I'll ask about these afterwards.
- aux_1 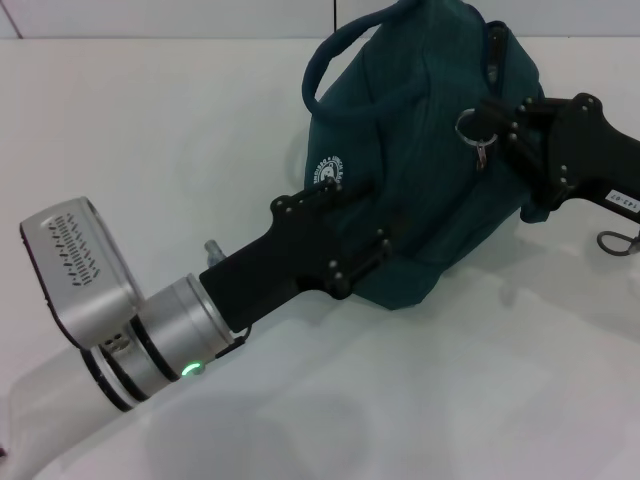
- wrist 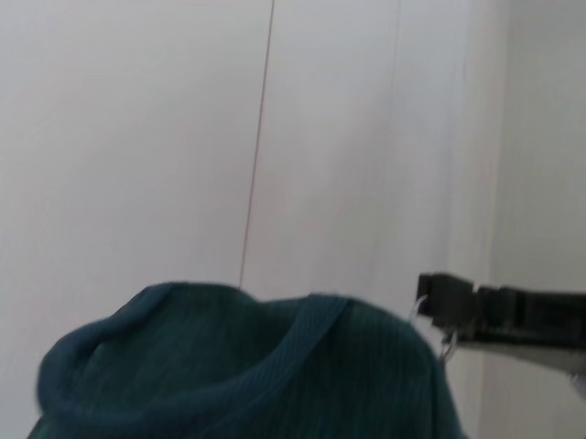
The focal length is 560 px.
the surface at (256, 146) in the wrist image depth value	66.7 centimeters.
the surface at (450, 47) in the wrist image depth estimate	123.1 centimeters.
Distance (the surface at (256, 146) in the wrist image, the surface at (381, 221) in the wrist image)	37.0 centimeters.
